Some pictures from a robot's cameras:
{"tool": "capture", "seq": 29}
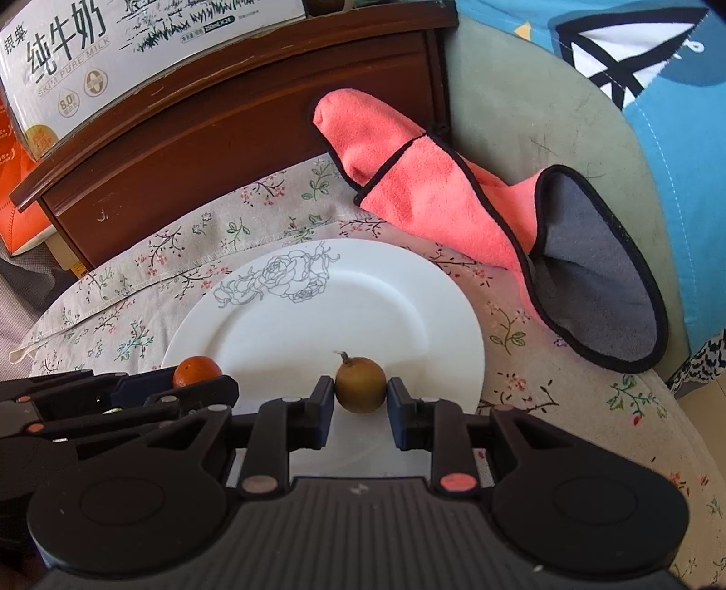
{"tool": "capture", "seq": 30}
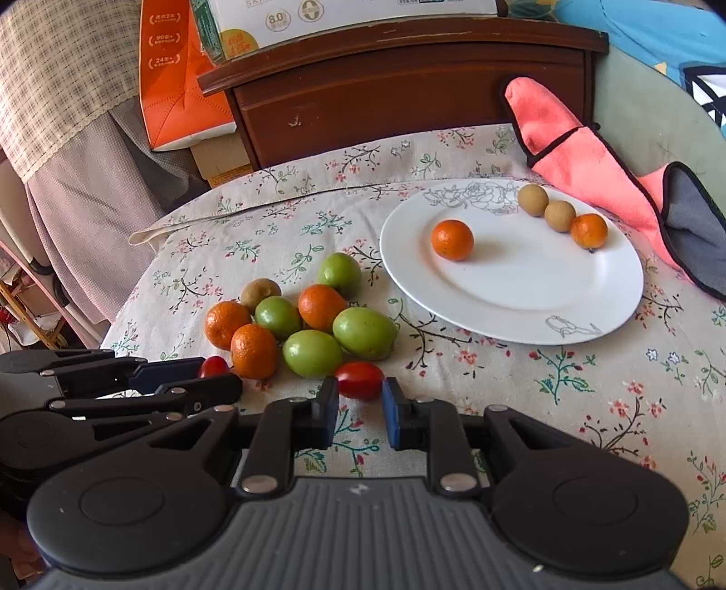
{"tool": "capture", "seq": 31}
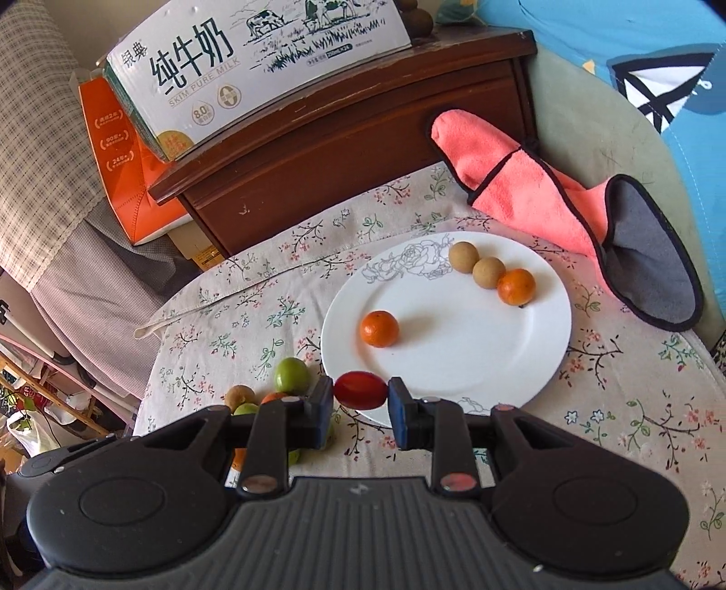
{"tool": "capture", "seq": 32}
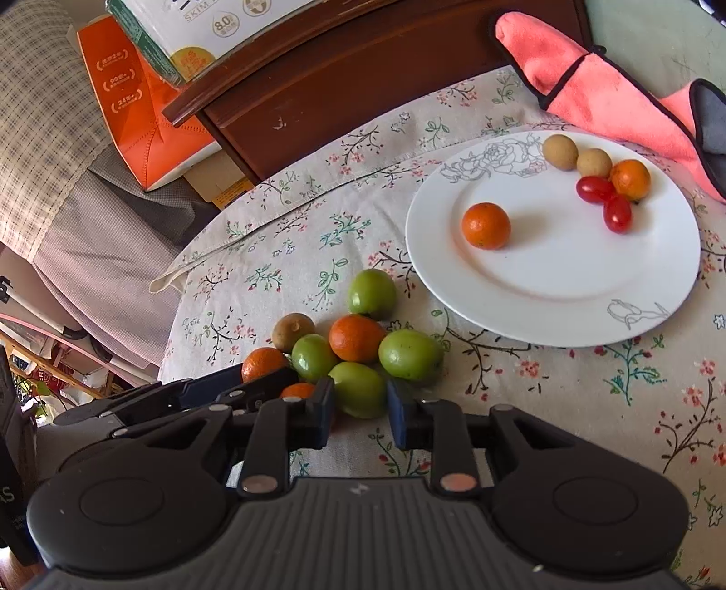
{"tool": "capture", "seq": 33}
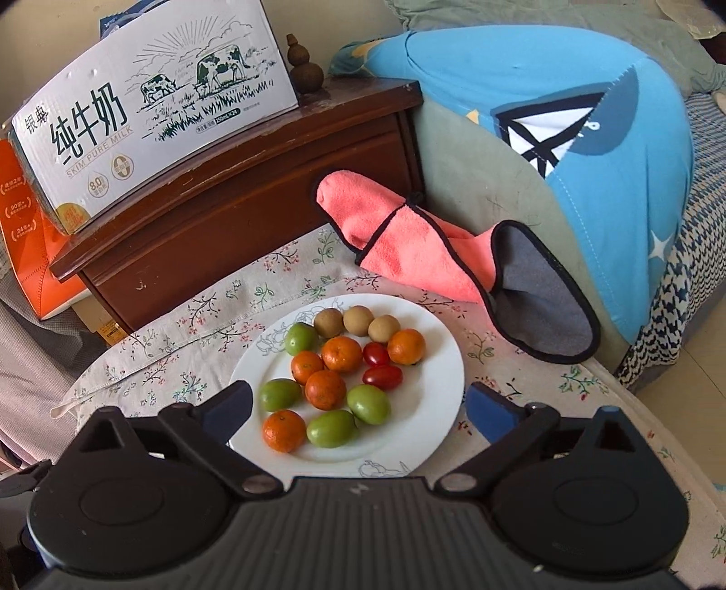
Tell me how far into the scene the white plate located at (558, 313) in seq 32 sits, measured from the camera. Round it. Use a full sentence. The white plate located at (558, 313) in seq 32 sits 6 inches from the camera.
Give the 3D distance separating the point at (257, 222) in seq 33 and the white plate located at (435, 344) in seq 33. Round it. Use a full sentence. Going straight from the point at (257, 222) in seq 33 to the white plate located at (435, 344) in seq 33 covers 10 inches.
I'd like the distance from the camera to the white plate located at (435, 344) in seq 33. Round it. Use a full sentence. From where the picture was taken, the white plate located at (435, 344) in seq 33 is about 11 inches away.
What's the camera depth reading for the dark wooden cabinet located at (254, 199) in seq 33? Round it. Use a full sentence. The distance between the lens and the dark wooden cabinet located at (254, 199) in seq 33 is 14 inches.
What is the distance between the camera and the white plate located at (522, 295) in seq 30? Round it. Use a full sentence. The range from the camera to the white plate located at (522, 295) in seq 30 is 8 inches.
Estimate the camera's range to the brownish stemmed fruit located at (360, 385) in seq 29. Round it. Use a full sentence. The distance between the lens and the brownish stemmed fruit located at (360, 385) in seq 29 is 5 inches.
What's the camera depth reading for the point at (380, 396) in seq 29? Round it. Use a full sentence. In camera coordinates, the point at (380, 396) in seq 29 has a depth of 5 inches.
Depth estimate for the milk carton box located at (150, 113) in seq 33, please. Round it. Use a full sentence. Looking through the camera, the milk carton box located at (150, 113) in seq 33 is about 11 inches away.
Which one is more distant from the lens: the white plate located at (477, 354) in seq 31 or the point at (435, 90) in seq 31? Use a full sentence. Between the point at (435, 90) in seq 31 and the white plate located at (477, 354) in seq 31, the one that lies farther from the camera is the point at (435, 90) in seq 31.
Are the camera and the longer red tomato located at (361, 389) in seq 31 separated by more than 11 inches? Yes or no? No
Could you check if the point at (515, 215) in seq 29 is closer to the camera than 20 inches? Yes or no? Yes
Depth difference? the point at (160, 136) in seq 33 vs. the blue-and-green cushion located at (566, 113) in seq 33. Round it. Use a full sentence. The camera's distance to the point at (160, 136) in seq 33 is greater than its distance to the blue-and-green cushion located at (566, 113) in seq 33 by 6 inches.
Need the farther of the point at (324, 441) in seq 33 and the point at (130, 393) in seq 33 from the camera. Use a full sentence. In terms of distance to the camera, between the point at (324, 441) in seq 33 and the point at (130, 393) in seq 33 the larger belongs to the point at (130, 393) in seq 33.
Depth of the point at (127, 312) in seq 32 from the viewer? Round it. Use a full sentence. The point at (127, 312) in seq 32 appears at a camera distance of 20 inches.
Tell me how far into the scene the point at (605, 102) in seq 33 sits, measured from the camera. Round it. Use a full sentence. As far as I can tell, the point at (605, 102) in seq 33 is 5 inches from the camera.
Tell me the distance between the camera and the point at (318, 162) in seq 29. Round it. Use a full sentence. Measured from the camera, the point at (318, 162) in seq 29 is 12 inches away.
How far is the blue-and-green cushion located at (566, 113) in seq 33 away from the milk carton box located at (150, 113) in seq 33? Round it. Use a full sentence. A string stretched from the blue-and-green cushion located at (566, 113) in seq 33 to the milk carton box located at (150, 113) in seq 33 would measure 16 inches.
